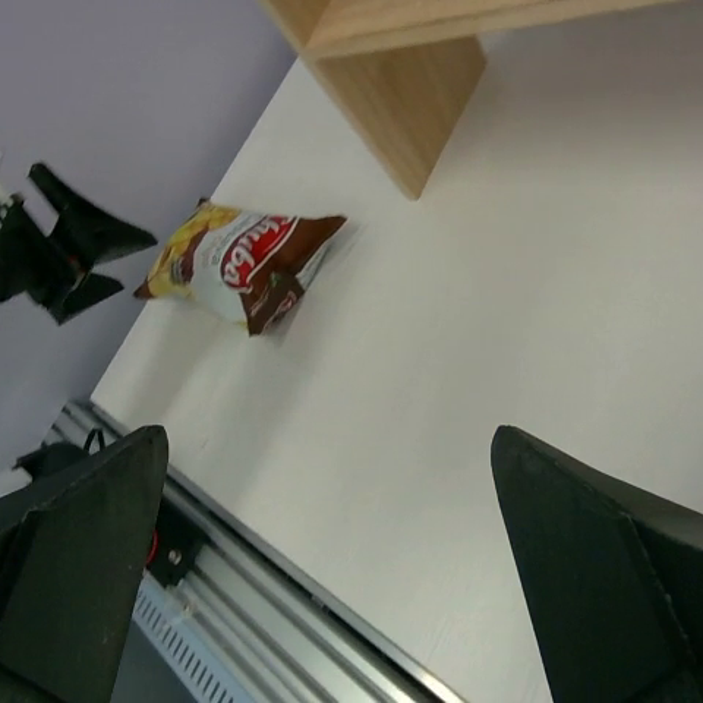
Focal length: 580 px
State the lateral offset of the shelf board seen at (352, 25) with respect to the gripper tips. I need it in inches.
0.7 in to the right to line up with the shelf board seen at (352, 25).
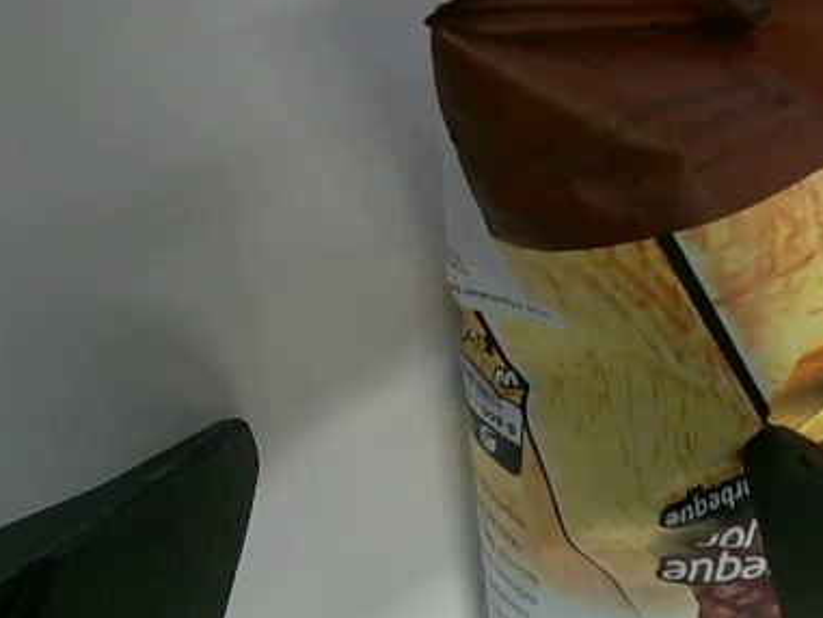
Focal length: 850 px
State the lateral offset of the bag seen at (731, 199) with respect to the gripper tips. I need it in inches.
1.3 in to the right to line up with the bag seen at (731, 199).
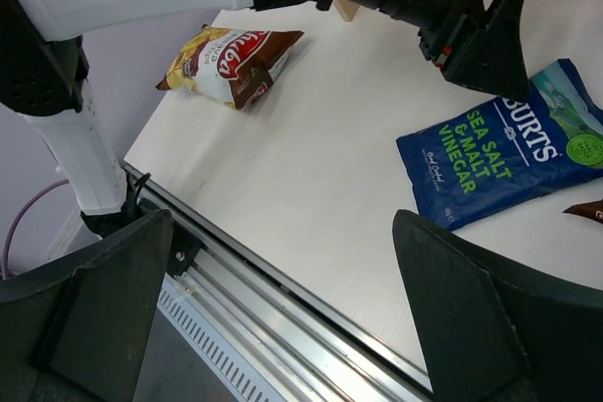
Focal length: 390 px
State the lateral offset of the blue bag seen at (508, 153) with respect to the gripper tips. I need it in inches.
8.7 in to the right to line up with the blue bag seen at (508, 153).
